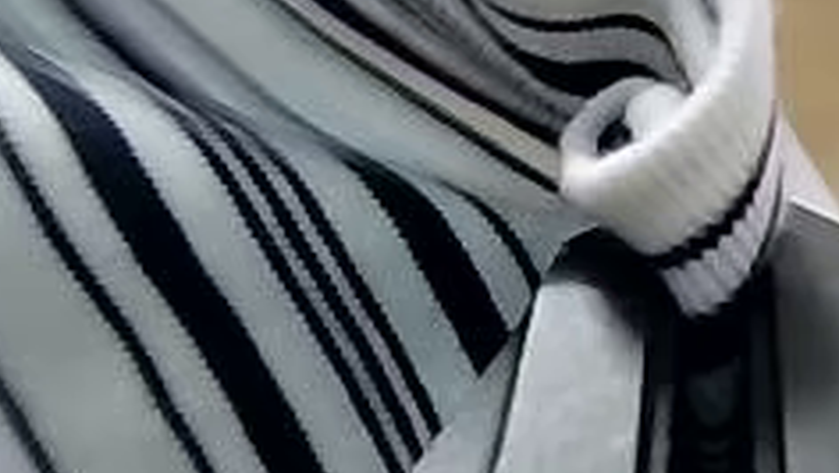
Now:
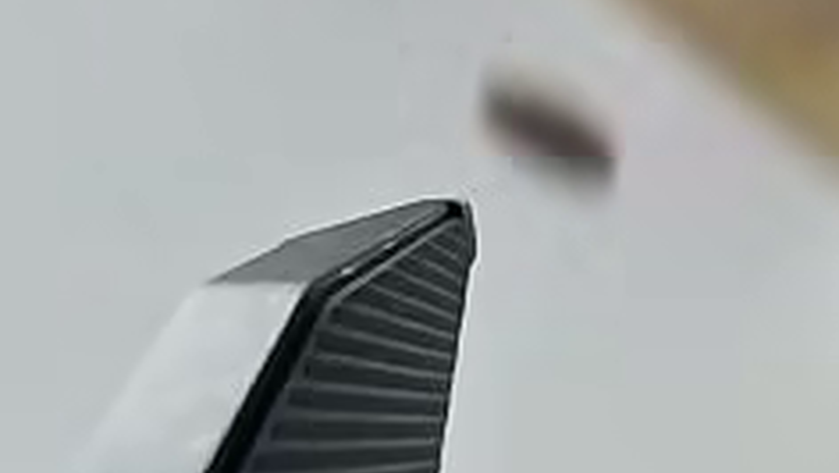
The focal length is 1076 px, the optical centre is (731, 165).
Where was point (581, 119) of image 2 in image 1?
out of view
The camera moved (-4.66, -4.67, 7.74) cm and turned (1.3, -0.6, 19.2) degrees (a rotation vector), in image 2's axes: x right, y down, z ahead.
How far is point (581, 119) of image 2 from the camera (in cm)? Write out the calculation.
In image 1: out of view, so can't triangulate
Estimated depth ≈ 35.1 cm
